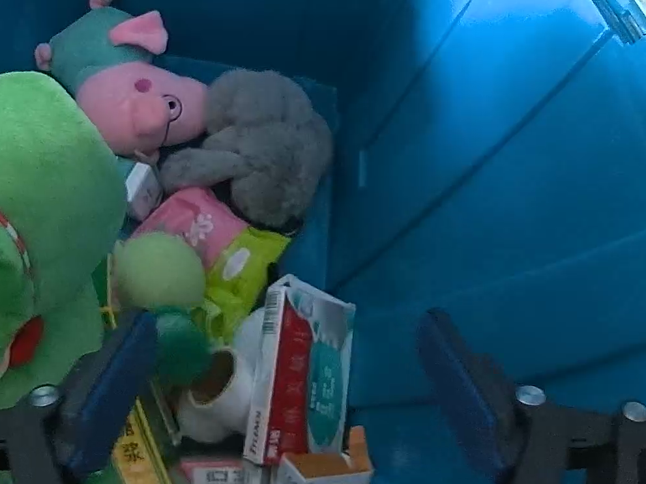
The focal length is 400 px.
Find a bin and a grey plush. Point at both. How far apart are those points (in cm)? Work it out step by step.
Bin: pixel (528, 178), depth: about 13.2 cm
Grey plush: pixel (268, 142), depth: about 29.6 cm
Offset in the image plane: about 11.2 cm
Depth offset = 29.6 - 13.2 = 16.4 cm
Total distance = sqrt(offset in the image plane^2 + depth offset^2) = sqrt(11.2^2 + 16.4^2) = 19.9 cm
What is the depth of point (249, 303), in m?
0.274
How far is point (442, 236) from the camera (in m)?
0.181
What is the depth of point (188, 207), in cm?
29.5
